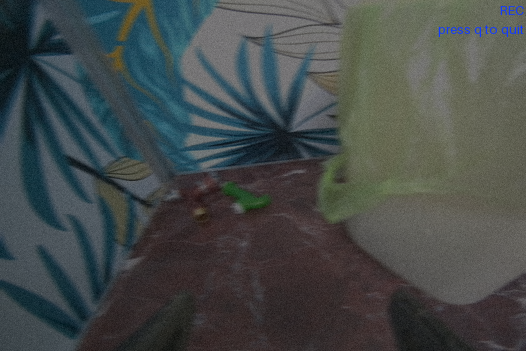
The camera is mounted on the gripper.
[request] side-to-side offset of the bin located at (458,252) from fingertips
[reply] right 147 millimeters
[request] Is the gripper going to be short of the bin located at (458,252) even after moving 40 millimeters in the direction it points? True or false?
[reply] true
